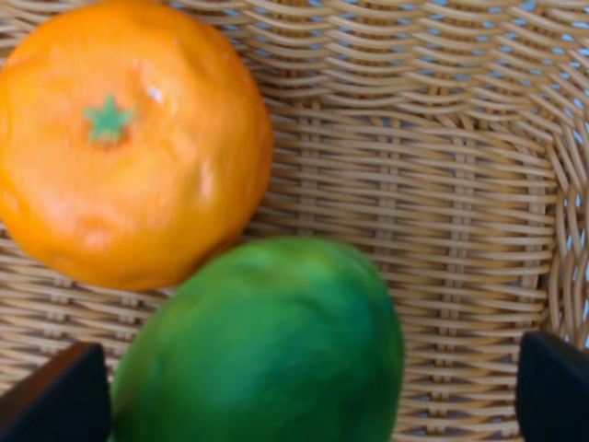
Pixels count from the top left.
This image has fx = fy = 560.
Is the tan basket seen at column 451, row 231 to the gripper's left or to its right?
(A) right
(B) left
A

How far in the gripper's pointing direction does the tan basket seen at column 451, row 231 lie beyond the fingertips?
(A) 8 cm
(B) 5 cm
A

